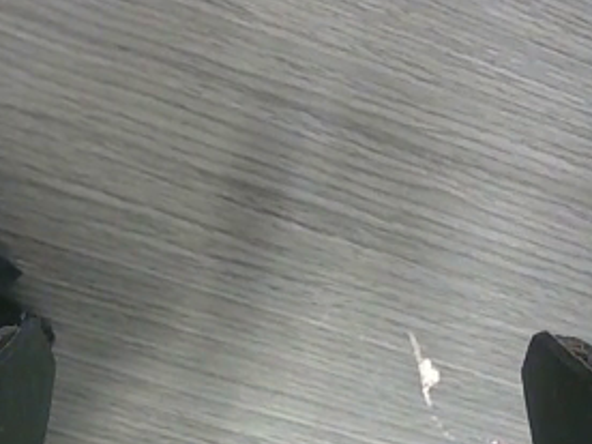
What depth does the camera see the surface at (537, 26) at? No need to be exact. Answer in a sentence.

I'd estimate 235mm.

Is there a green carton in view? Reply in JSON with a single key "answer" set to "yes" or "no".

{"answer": "no"}

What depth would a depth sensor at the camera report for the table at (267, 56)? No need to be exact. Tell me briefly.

Roughly 233mm from the viewpoint.

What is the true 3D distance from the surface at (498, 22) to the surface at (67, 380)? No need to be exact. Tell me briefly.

Best guess: 160mm.

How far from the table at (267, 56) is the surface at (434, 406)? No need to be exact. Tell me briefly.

approx 114mm

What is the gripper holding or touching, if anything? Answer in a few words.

Nothing that can be seen

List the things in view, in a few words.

grey wood-grain surface, white marks, black gripper fingers

